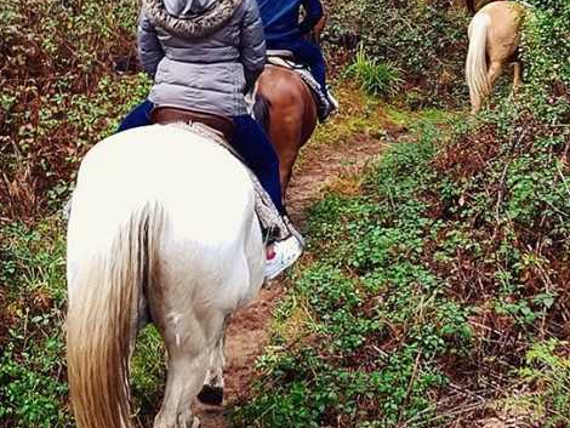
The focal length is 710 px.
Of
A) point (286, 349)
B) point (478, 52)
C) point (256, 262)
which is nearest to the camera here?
point (256, 262)

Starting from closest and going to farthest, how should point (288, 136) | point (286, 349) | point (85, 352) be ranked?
point (85, 352) → point (286, 349) → point (288, 136)

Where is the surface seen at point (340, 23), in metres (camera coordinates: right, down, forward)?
(0.93, -3.21, 11.91)

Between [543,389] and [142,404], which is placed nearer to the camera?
[543,389]

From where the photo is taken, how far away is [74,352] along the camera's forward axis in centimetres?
293

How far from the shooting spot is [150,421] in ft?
14.0

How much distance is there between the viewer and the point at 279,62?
6.10 metres

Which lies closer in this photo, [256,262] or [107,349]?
[107,349]

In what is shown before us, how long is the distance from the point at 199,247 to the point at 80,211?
21.2 inches

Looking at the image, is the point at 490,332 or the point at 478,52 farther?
the point at 478,52

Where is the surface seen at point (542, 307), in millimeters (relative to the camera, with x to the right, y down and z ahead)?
(1548, 560, 4273)

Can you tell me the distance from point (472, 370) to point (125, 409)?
6.81ft

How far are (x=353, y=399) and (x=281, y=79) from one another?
9.58ft

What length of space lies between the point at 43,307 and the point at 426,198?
341cm

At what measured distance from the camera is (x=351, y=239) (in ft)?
19.8

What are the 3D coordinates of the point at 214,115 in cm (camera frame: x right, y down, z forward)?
(-40, -55, 396)

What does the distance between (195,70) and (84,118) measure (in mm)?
2905

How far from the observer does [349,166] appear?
821cm

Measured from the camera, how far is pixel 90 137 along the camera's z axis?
255 inches

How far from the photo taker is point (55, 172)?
19.9 feet

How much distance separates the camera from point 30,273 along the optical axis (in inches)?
187

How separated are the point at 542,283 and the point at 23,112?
466 centimetres

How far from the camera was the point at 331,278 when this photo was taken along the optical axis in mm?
5281
